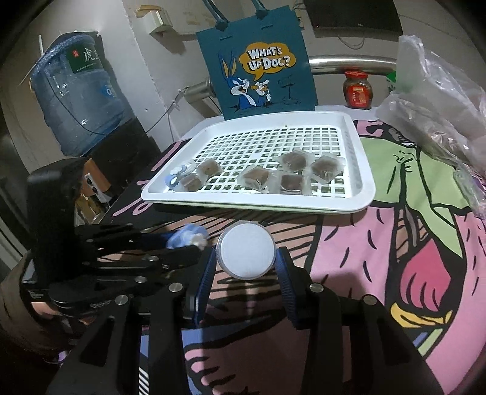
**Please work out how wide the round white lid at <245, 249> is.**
Roughly 40 mm.

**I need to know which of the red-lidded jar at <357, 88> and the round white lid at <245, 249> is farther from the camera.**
That would be the red-lidded jar.

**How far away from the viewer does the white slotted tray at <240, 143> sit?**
Close to 343 mm.

